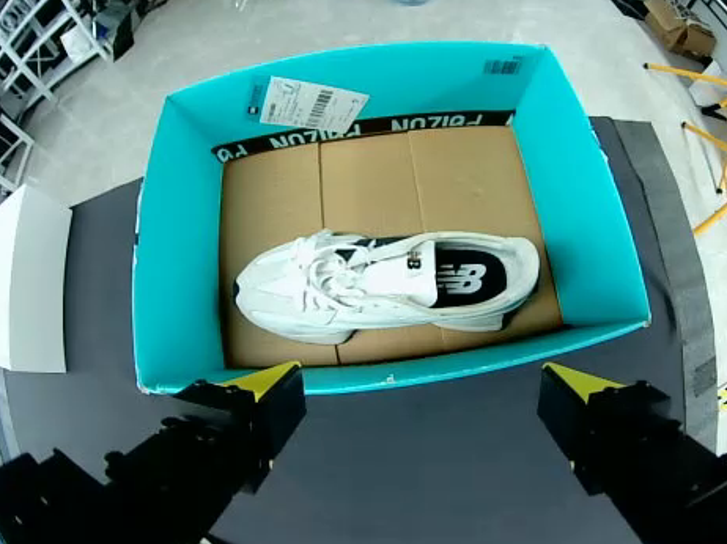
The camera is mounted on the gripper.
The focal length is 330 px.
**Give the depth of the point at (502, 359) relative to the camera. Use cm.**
19.9cm

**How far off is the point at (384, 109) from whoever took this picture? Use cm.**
34.2cm

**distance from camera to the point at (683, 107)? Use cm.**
112.8cm

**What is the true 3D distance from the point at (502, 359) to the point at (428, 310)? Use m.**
0.068m

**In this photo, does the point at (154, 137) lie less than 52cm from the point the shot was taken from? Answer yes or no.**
Yes

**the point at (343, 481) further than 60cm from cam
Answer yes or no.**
No

